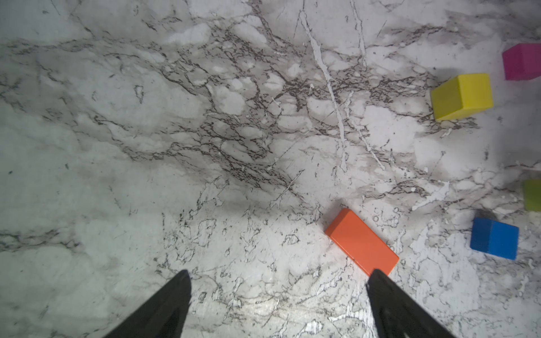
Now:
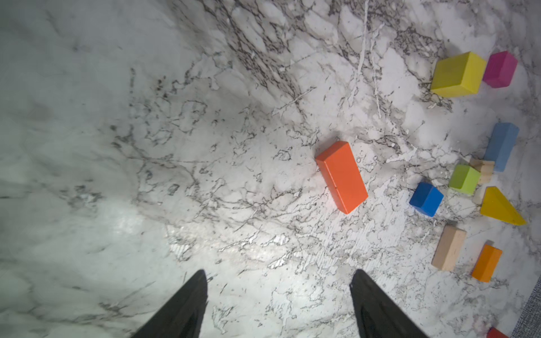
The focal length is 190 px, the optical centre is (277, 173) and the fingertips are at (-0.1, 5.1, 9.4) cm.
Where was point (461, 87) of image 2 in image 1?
[466, 109]
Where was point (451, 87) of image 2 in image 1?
[456, 112]
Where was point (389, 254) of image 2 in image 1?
[472, 322]
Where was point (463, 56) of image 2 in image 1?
[453, 82]
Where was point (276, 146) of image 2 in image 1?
[282, 233]
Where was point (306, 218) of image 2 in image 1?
[335, 298]
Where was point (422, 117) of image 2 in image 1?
[439, 148]
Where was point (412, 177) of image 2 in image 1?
[459, 215]
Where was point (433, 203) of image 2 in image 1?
[505, 242]
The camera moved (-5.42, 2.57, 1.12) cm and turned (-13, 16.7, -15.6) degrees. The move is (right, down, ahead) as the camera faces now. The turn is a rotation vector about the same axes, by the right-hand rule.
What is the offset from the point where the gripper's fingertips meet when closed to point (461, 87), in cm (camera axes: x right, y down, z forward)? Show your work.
In image 1: (466, 109)
Lens distortion: small
Without the rotation = (466, 109) rotated by (13, -16.7, 15.6) degrees = (400, 118)
Disparity in x = 400 - 461 = -61 px
Pixels from centre = 400 - 277 = 123 px
Depth = (focal length * move right - pixels from centre * move ahead) / disparity = (190 * (-5.42) - 123 * 1.12) / (-61) = (-1029.8 - 137.76) / (-61) = -1167.56 / (-61) = 19.1 cm
Right of the camera ≈ 18.5 cm
Down from the camera ≈ -8.2 cm
Offset = (right, down, depth) - fingertips = (18.5, -8.2, 19.1) - (-0.1, 5.1, 9.4) = (18.6, -13.3, 9.7) cm
Between the fingers? no
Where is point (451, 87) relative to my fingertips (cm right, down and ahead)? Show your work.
In image 1: (456, 112)
Lens distortion: small
Without the rotation = (456, 112) rotated by (13, -16.7, 15.6) degrees = (393, 117)
Disparity in x = 393 - 451 = -58 px
Pixels from centre = 393 - 277 = 116 px
Depth = (focal length * move right - pixels from centre * move ahead) / disparity = (190 * (-5.42) - 116 * 1.12) / (-58) = (-1029.8 - 129.92) / (-58) = -1159.72 / (-58) = 20.0 cm
Right of the camera ≈ 18.3 cm
Down from the camera ≈ -8.5 cm
Offset = (right, down, depth) - fingertips = (18.3, -8.5, 20.0) - (-0.1, 5.1, 9.4) = (18.4, -13.6, 10.6) cm
Between the fingers? no
